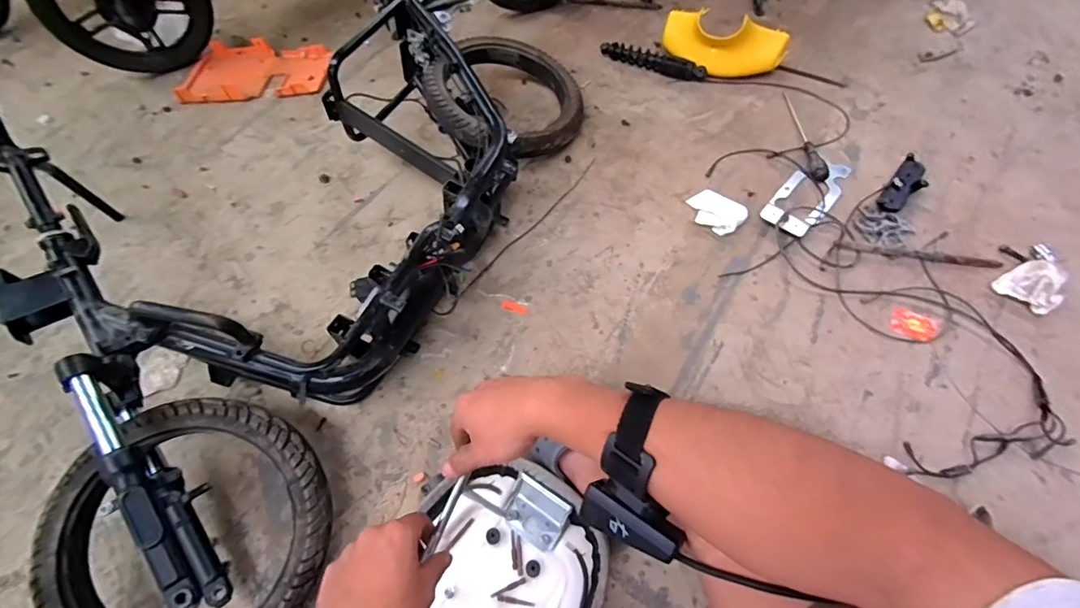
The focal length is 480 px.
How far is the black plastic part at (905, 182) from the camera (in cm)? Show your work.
Edge pixels: (918, 161), (883, 211)
Physical size ≈ 12.5 cm
Size in pixels = √((918 − 883)² + (211 − 161)²) = 61 px
Depth = focal length × physical size / size in pixels = 480 × 12.5 / 61 = 98.4 cm
